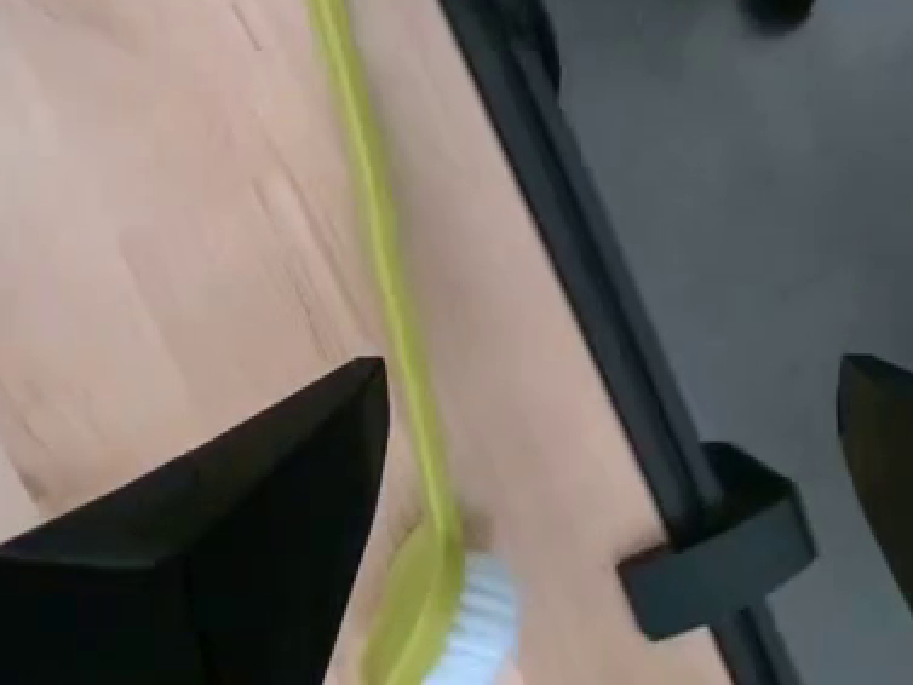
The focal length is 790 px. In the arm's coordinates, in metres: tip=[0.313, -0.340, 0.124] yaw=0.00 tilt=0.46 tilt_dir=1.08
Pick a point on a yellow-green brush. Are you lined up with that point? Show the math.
Yellow-green brush: at (449, 618)
Where the gripper would land: (489, 351)
Gap right in the image ~ -0.015 m
Gap up in the image ~ -0.063 m
Image right, in the arm's axes = (cos(yaw), sin(yaw)) = (cos(0.00), sin(0.00)) = (1.000, 0.000)
Image up, in the arm's axes = (-sin(yaw), cos(yaw)) = (0.000, 1.000)
Move = gap right * image right + gap up * image up = -0.015 * (1.000, 0.000) + (-0.063) * (0.000, 1.000) = (-0.015, -0.063) m
Target = tip + move = (0.313, -0.340) + (-0.015, -0.063) = (0.298, -0.403) m
Distance to move = sqrt((-0.015)**2 + (-0.063)**2) = 0.065 m
Lined up (within 0.02 m)? 0.065 >= 0.02, so no
